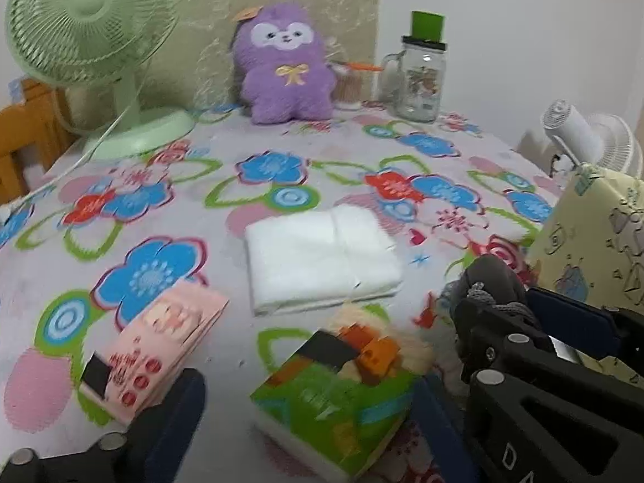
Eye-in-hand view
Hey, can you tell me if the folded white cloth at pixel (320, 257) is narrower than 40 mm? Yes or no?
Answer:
no
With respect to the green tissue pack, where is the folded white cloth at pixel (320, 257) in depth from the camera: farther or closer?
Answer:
farther
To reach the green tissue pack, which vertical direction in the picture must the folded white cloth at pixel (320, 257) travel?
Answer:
down
